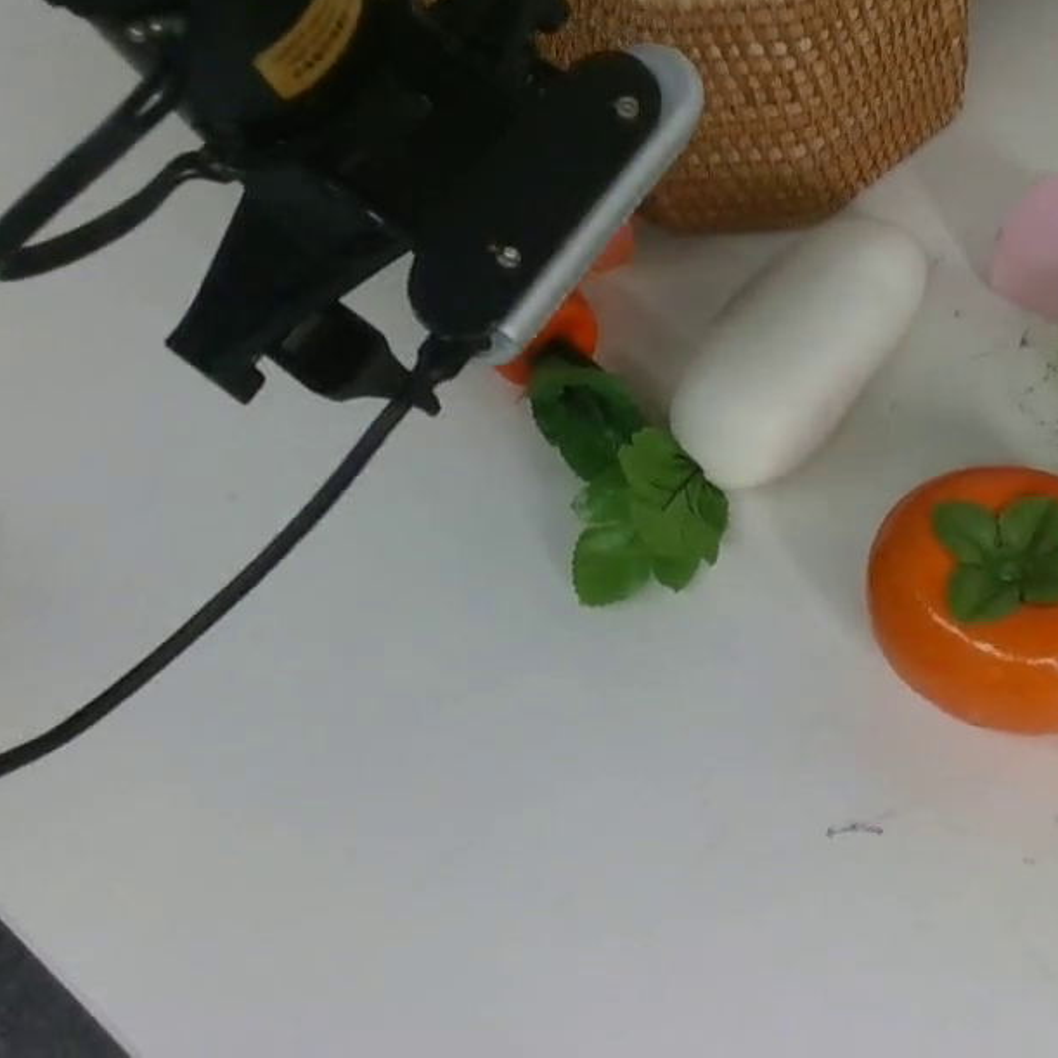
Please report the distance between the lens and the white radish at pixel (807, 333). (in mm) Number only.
527
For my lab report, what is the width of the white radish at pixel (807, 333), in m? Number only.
0.055
